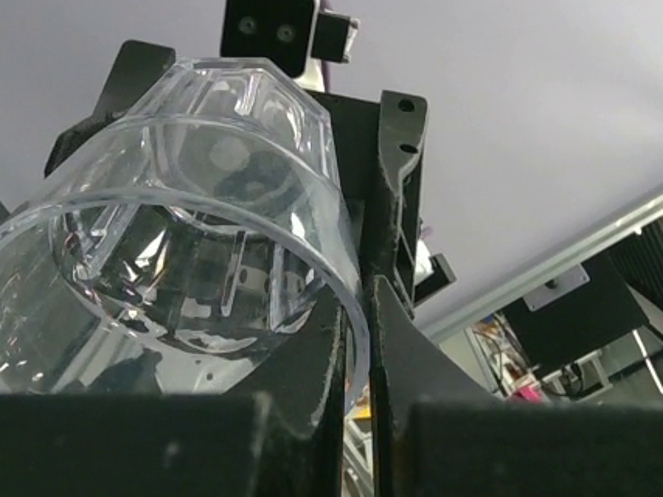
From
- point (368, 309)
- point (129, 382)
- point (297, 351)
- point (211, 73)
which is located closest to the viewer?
point (297, 351)

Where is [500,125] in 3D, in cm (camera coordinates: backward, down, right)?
(-82.6, -17.2, 23.5)

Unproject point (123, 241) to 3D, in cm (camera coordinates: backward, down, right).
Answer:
(-15.7, -0.2, -5.2)

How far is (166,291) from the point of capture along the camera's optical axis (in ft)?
0.525

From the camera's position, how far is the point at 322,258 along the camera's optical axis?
4.67 inches

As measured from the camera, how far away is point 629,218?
85.3 cm

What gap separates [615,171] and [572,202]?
77 mm

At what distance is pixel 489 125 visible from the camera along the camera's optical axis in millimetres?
825

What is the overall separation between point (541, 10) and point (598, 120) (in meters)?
0.176

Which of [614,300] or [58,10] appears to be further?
[614,300]

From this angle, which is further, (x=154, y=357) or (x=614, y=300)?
(x=614, y=300)

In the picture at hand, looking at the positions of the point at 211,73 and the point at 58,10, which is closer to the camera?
the point at 211,73

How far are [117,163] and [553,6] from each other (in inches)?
31.61

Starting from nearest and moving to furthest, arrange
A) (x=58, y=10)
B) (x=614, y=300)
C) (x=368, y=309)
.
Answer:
(x=368, y=309), (x=58, y=10), (x=614, y=300)

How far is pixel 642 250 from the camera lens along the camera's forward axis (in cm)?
410.0

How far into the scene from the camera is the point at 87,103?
792 mm

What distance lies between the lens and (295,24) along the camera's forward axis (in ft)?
0.934

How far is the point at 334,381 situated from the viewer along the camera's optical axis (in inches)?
3.36

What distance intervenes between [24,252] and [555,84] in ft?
2.650

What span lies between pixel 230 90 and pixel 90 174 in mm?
53

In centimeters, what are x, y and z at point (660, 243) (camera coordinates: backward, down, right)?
(-383.8, -3.3, 214.8)

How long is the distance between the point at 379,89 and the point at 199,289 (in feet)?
2.248

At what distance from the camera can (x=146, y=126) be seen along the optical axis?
13.4 centimetres
